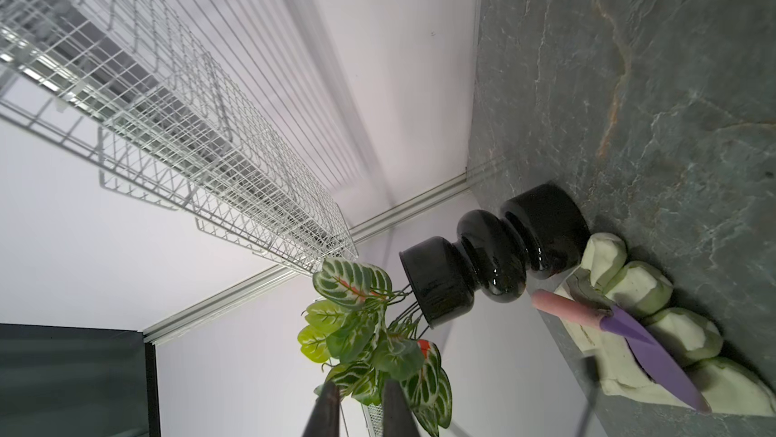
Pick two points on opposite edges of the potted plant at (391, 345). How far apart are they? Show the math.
True size ≈ 14.7 cm
Edge pixels: (307, 308), (441, 368)
Size in the image = √((441 - 307)² + (368 - 308)²) = 147 px
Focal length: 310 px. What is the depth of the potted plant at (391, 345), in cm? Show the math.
Distance = focal length × true size / size in the image = 310 × 14.7 / 147 = 31.0 cm
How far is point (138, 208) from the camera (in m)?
0.47
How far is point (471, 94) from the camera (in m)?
0.50
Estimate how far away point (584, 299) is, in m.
0.35
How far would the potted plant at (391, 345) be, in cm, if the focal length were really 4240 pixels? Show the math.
Distance = focal length × true size / size in the image = 4240 × 14.7 / 147 = 424.0 cm
